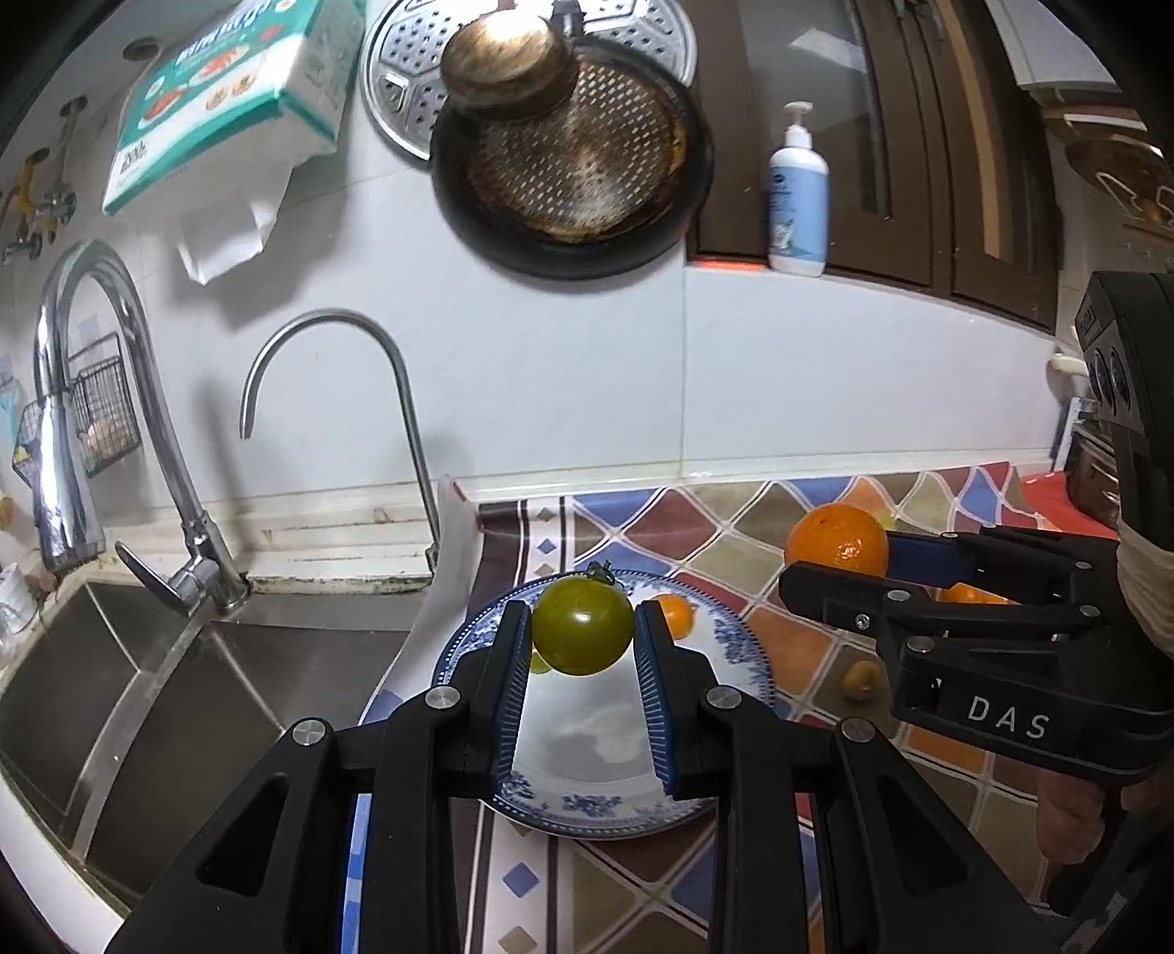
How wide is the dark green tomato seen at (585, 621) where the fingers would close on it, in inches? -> Something like 1 in.
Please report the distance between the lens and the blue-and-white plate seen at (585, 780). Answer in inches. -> Roughly 8 in from the viewpoint.
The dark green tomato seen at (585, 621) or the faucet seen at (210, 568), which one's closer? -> Closer: the dark green tomato
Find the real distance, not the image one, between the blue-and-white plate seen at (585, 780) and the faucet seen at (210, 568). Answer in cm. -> Looks like 40 cm.
